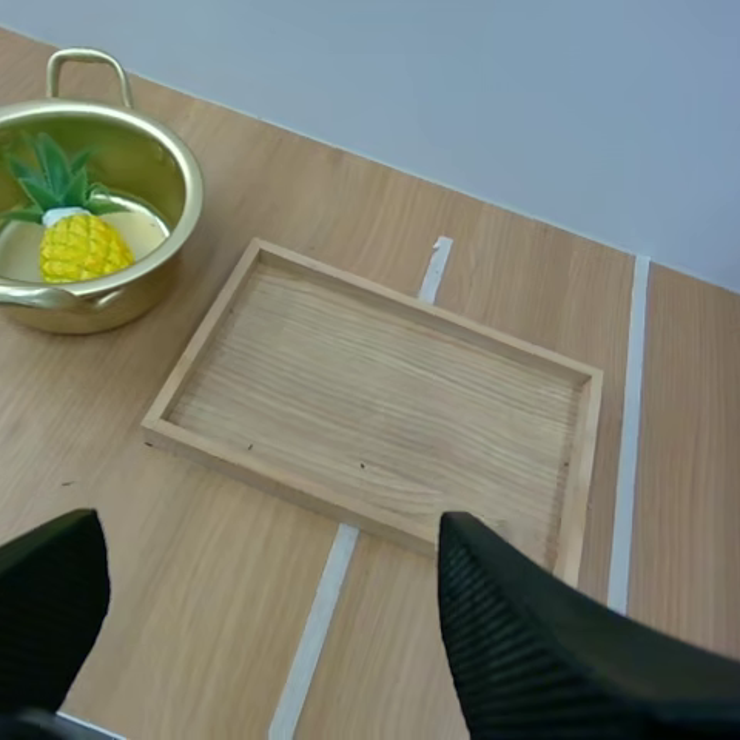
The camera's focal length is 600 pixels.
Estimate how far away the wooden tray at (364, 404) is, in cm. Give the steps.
Physical size ~ 25.8 cm
Opposite edges: (193, 339), (588, 490)
Apparent size = sqrt((588 - 193)**2 + (490 - 339)**2) = 423 px
Distance from the camera = focal length * physical size / apparent size = 600 * 25.8 / 423 = 36.6 cm
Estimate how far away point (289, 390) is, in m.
0.38
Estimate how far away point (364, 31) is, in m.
0.43
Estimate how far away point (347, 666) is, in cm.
31.4
